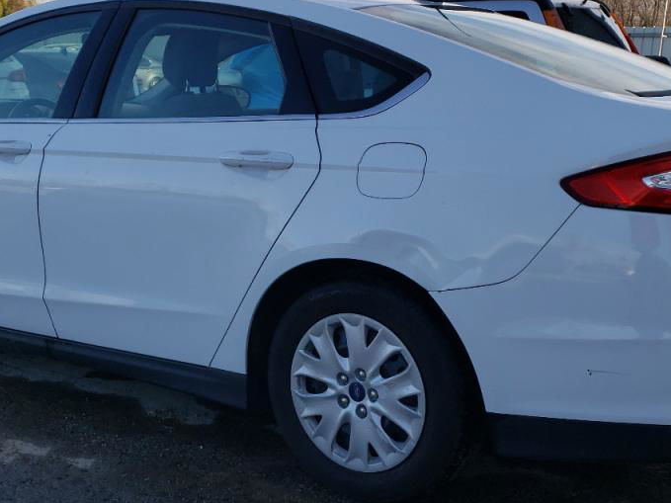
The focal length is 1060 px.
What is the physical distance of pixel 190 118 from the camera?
3.83 m

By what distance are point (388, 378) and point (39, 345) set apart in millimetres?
1678

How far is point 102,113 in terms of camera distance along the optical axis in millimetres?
4091

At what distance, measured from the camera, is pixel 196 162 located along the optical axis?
369 cm

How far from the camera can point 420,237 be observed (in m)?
3.18

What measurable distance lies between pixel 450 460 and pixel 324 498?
571 mm

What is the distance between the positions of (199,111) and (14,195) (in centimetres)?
92

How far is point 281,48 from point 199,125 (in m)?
0.40

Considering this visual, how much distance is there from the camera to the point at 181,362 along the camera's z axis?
12.6 ft

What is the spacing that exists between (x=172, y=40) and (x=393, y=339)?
1.54 metres

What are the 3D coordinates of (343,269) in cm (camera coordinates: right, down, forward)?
(3, 6, 343)

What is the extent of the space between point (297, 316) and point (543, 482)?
3.65 ft

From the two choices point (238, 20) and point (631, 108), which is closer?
point (631, 108)

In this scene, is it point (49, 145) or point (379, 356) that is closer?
point (379, 356)

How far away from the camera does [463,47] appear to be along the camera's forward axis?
3394mm

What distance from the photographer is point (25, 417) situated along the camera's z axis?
4.44 meters

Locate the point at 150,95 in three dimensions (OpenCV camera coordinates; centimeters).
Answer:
(-70, -59, 402)

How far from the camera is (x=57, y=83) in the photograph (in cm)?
429

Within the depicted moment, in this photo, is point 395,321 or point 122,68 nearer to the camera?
point 395,321

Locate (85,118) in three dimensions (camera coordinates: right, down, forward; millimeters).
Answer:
(-974, -519, 4116)

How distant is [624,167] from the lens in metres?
2.93
